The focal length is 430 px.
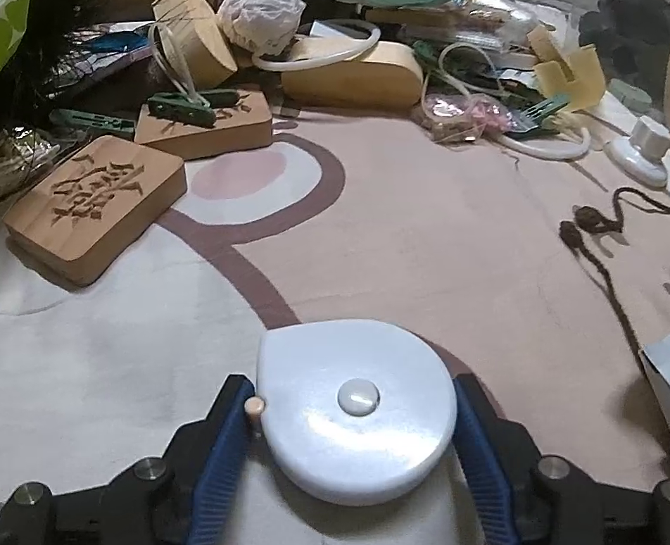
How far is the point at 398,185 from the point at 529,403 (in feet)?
0.38

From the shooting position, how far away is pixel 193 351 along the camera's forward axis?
13.6 cm

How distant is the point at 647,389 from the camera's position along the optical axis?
130mm

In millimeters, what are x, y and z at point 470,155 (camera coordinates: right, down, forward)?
(75, -65, 226)

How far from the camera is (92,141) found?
0.656 ft

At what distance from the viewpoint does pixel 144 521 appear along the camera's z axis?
0.06 m

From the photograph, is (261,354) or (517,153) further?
(517,153)

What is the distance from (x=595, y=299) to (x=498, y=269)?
0.05 metres

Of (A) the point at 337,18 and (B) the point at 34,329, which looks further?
(A) the point at 337,18

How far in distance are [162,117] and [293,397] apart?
18.0cm

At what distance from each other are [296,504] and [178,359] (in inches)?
2.37

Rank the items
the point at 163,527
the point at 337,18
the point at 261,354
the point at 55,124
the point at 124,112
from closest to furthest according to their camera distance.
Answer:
1. the point at 163,527
2. the point at 261,354
3. the point at 55,124
4. the point at 124,112
5. the point at 337,18

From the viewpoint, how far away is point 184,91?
0.21 metres

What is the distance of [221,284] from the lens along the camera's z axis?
0.16 m

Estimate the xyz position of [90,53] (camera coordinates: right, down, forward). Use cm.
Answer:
(-16.3, -14.5, 22.7)

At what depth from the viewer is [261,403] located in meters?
0.11

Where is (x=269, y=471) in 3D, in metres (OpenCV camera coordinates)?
(-0.018, 0.055, 0.111)

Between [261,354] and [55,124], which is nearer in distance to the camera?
[261,354]

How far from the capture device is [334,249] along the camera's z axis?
0.17m

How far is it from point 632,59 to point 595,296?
330 mm

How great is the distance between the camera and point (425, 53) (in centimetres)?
23.4

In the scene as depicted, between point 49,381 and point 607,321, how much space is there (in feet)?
0.69

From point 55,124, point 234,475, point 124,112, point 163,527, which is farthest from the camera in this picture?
point 124,112
